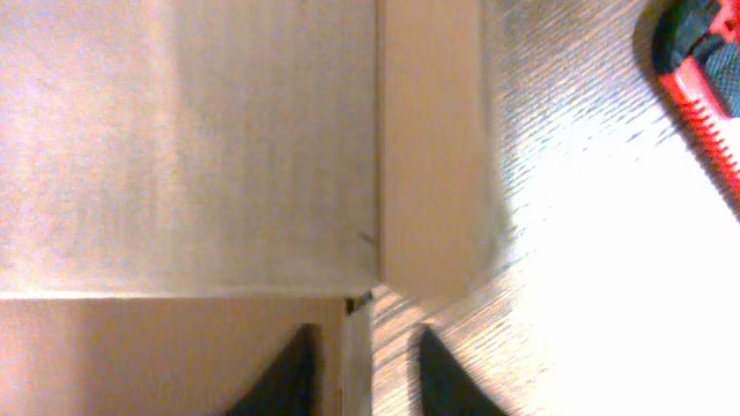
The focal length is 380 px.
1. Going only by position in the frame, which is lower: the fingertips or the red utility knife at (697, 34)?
the fingertips
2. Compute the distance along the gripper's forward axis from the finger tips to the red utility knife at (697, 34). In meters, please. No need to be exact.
0.09 meters
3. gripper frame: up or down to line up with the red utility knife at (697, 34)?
up
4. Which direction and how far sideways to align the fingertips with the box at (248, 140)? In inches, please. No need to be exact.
left 2 inches
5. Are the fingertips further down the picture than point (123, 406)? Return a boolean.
false
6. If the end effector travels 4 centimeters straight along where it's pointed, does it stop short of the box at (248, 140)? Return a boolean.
true
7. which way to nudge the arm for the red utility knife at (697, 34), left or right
right
